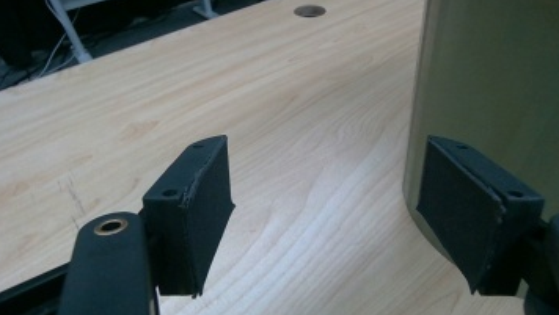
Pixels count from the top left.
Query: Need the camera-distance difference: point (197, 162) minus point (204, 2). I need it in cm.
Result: -194.0 centimeters.
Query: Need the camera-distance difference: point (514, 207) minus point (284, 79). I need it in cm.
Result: -32.0 centimeters.
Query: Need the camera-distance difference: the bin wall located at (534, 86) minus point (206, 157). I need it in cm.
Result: 2.9 centimeters.
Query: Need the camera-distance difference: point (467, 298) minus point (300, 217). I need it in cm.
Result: -5.2 centimeters.
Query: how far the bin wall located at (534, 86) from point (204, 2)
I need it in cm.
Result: 217.1 centimeters.
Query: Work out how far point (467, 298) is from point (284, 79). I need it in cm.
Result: 27.9 centimeters.
